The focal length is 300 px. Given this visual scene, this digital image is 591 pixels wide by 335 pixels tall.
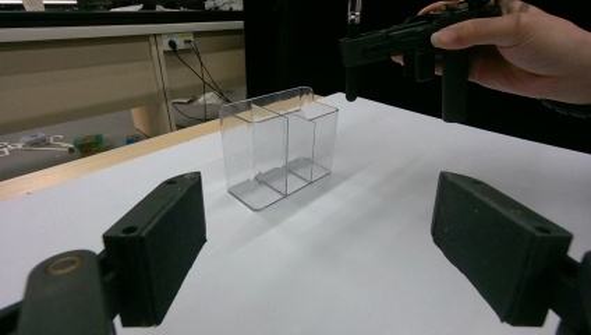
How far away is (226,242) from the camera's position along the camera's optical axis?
0.28 m

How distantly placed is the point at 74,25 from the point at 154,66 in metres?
0.38

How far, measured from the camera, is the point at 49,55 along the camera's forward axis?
128.8cm

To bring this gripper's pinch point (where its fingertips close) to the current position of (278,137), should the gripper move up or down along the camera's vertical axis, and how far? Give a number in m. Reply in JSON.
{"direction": "up", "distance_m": 0.037}

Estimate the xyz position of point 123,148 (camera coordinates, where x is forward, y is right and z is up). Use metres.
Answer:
(0.490, -0.281, 0.031)

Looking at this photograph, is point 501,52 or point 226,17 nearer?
point 501,52

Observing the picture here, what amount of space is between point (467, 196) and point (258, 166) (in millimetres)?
228

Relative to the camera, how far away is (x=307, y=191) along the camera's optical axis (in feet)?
1.19

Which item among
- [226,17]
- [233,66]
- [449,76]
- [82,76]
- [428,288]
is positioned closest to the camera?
[428,288]

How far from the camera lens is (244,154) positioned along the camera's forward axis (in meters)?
0.30

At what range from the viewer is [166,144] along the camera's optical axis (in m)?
0.50

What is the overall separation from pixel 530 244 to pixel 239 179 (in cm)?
28.6

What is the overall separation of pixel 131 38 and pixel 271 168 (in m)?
1.52

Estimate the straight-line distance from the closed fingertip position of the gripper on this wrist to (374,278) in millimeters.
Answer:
174

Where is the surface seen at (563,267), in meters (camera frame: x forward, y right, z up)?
(0.066, 0.059, -0.022)

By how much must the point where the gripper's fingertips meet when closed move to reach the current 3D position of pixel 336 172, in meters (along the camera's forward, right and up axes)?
(0.288, 0.045, 0.001)

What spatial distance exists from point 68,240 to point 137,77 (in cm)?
150.3

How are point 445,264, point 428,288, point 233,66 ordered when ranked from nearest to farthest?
1. point 428,288
2. point 445,264
3. point 233,66

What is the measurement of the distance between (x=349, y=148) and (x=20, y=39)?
4.778 feet

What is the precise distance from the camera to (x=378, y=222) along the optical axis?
1.039 ft

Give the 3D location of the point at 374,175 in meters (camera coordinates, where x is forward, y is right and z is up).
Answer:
(0.398, 0.103, -0.010)

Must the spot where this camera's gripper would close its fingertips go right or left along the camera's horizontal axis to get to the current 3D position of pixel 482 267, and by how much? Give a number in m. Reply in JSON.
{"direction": "right", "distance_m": 0.040}

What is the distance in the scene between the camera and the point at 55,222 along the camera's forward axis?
0.30 meters

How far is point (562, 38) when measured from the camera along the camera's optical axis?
242mm

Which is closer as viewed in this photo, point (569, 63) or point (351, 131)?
point (569, 63)

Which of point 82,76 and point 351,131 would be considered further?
point 82,76

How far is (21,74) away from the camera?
4.129 ft
